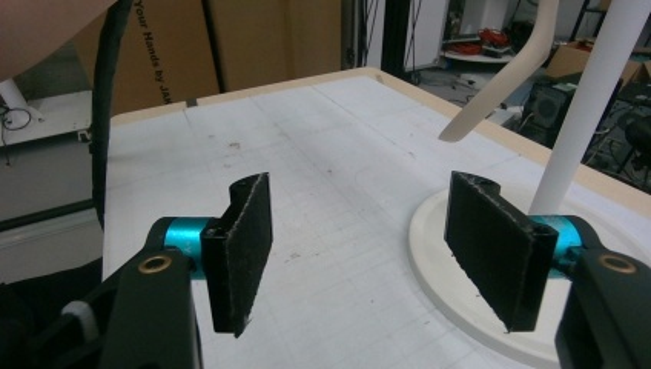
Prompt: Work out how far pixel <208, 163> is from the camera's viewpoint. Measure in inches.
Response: Approx. 17.9 inches

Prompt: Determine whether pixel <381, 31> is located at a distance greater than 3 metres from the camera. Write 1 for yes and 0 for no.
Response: 0

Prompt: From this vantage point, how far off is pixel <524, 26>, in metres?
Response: Approx. 3.285 metres

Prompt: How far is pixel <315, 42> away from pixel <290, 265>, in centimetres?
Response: Approx. 221.6 centimetres

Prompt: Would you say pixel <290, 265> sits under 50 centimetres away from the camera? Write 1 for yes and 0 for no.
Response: 1

